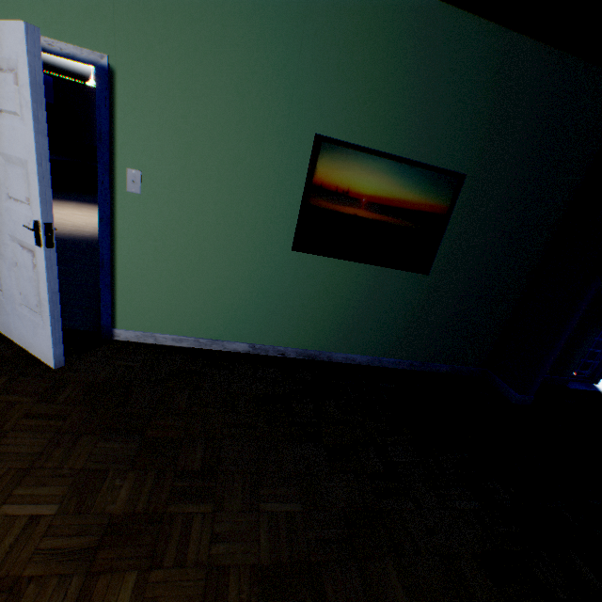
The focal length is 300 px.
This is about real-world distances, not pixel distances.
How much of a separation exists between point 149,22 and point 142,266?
176 centimetres

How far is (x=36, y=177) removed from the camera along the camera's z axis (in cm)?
187

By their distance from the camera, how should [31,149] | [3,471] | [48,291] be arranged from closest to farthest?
[3,471], [31,149], [48,291]

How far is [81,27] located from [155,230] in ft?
4.52

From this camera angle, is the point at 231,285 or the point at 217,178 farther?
the point at 231,285

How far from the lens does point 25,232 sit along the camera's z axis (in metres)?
2.07

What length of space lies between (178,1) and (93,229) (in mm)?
5470

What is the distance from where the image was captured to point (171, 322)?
2.92 m

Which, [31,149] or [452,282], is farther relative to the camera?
[452,282]

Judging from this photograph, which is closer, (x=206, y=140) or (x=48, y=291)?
(x=48, y=291)

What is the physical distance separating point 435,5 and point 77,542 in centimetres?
403

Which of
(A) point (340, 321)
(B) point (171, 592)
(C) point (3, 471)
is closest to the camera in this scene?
(B) point (171, 592)

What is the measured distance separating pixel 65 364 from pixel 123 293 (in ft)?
2.38

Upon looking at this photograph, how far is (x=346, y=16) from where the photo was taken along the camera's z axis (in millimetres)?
2221

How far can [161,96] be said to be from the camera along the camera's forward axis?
2.24 metres

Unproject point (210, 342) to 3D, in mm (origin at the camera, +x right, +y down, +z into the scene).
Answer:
(-922, 425, 3057)

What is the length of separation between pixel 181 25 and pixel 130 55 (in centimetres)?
41

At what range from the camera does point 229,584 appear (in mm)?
1367

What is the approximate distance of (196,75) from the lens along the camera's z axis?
87.4 inches

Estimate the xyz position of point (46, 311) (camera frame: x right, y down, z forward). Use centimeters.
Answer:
(-186, 8, 220)

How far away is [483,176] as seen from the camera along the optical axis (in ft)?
9.31

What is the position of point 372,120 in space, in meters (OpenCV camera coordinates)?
(0.60, -1.50, 2.51)

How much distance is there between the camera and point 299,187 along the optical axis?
263 cm
